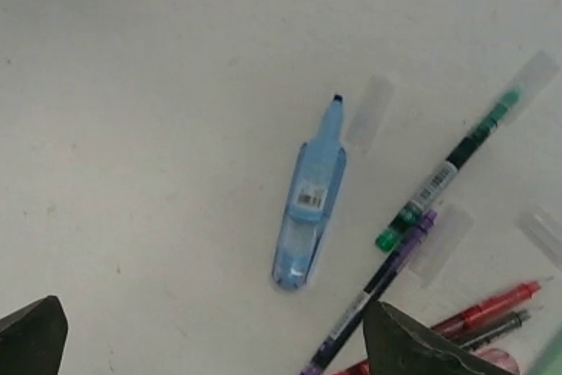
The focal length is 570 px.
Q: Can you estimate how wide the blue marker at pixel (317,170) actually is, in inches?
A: 1.0 inches
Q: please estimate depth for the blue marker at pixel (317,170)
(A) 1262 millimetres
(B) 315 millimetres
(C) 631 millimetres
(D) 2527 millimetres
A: B
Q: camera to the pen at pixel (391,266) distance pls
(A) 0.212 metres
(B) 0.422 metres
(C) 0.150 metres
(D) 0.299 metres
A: D
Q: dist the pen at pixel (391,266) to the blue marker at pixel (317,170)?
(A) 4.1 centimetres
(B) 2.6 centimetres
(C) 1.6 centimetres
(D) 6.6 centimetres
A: D
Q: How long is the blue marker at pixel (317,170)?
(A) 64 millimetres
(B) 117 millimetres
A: B
